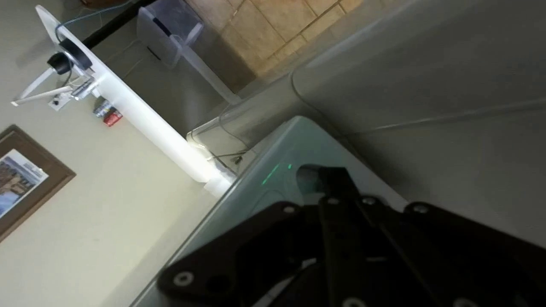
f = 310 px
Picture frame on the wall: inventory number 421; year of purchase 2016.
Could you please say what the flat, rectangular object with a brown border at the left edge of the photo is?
It is a framed picture hanging on the wall.
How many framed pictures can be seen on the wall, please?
There is one framed picture on the wall.
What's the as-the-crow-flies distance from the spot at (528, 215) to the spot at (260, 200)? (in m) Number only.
0.132
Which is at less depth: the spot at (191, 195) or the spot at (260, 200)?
spot at (260, 200)
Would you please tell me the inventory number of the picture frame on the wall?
The inventory number of the picture frame is 421.
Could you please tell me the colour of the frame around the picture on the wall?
The frame around the picture is brown.
